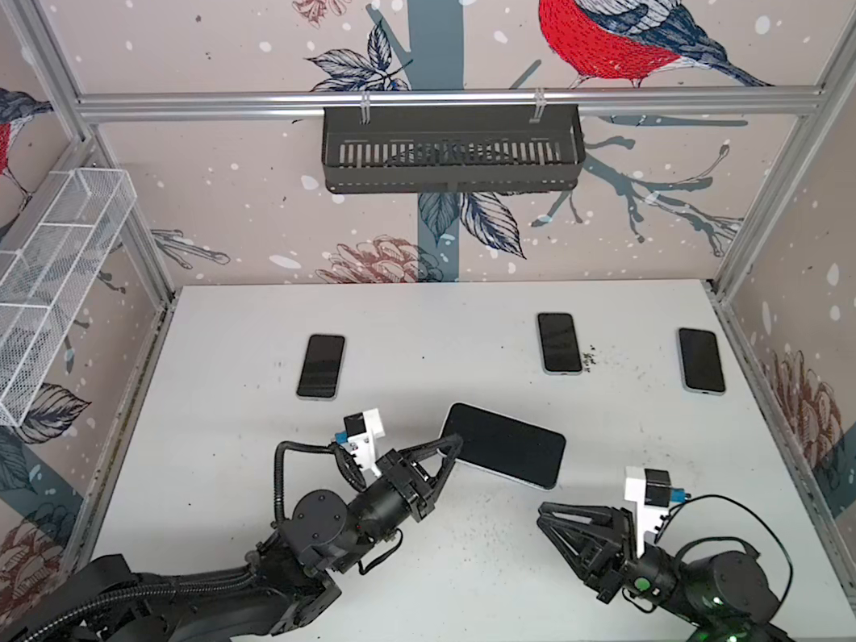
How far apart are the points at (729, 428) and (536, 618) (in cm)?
49.8
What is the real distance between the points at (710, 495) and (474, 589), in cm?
39.6
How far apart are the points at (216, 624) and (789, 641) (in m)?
0.574
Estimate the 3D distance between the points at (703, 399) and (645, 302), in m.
0.247
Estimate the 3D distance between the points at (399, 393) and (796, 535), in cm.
67.3
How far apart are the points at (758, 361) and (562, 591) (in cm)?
66.6
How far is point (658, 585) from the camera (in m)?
0.635
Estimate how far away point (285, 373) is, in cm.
110.7
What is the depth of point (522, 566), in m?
0.867
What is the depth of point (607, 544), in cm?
63.1
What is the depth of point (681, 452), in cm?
99.6
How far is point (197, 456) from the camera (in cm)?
99.9
